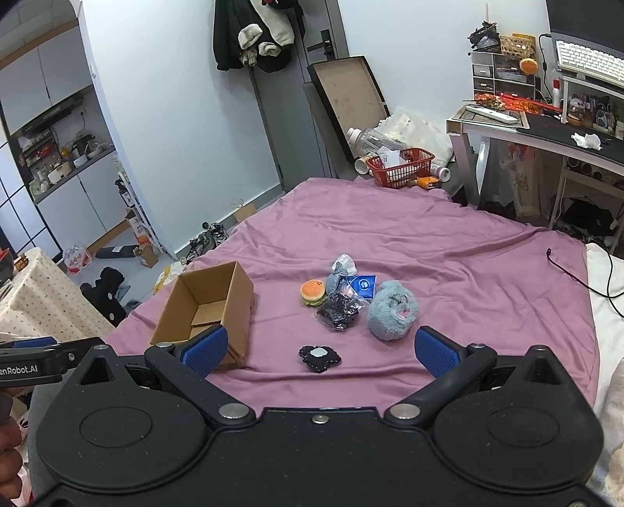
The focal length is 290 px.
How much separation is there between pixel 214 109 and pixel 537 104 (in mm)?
1547

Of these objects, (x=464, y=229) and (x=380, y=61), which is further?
(x=380, y=61)

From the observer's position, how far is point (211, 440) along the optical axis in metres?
0.046

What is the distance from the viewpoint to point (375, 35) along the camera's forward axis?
91.9 centimetres

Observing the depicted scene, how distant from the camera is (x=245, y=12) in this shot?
963mm

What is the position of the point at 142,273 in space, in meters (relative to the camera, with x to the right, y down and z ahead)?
(-1.101, 0.094, 1.561)

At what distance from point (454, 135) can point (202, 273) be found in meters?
0.654

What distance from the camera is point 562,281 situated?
412 mm

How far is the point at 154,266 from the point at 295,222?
1.272 meters

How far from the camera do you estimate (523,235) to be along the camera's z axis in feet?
1.705

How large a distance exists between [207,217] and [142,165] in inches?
20.44

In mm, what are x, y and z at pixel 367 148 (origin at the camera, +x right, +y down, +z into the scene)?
(170, -395, 986)

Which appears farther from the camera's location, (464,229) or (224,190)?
(224,190)

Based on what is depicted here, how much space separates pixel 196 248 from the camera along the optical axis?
1.496 meters

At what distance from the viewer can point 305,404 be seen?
37.9 cm

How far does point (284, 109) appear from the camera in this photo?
1533 millimetres

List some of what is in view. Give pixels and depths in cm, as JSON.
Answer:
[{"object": "burger toy", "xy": [313, 293], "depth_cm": 52.0}, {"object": "grey bagged plush", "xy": [339, 273], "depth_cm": 51.7}, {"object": "fluffy blue plush", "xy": [392, 310], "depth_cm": 41.6}]

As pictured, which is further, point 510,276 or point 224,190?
point 224,190
